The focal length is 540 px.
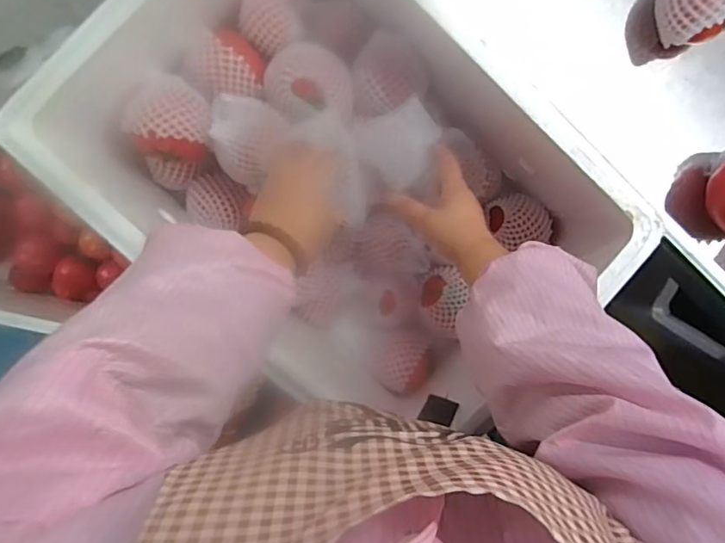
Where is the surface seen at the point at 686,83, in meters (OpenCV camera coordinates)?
(0.362, -0.209, 0.557)

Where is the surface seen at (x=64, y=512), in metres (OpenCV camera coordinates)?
(-0.128, 0.105, 0.253)

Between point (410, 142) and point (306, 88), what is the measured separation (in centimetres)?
12.0

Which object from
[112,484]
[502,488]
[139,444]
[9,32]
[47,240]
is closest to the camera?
[502,488]

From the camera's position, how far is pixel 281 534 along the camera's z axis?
0.774 feet

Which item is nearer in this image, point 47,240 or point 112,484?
point 112,484

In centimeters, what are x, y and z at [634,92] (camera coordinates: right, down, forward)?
(31.7, -20.8, 58.8)

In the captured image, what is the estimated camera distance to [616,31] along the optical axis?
57.4cm

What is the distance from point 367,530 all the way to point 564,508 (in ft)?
0.352

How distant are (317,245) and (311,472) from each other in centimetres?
28.1

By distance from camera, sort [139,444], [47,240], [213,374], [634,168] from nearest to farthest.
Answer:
[139,444], [213,374], [634,168], [47,240]

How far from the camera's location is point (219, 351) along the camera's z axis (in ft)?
1.285

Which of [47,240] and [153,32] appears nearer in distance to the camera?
[153,32]

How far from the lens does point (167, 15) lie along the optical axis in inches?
21.90

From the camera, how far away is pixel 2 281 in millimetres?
1194

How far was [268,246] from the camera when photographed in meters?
0.486

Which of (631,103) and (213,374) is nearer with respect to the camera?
(213,374)

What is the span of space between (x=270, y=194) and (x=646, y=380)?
1.187ft

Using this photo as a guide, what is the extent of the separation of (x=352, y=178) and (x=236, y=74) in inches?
6.31

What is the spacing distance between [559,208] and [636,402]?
353mm

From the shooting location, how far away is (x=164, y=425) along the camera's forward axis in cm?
36.2

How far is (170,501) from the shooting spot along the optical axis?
10.20 inches

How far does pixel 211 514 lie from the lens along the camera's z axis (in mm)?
248
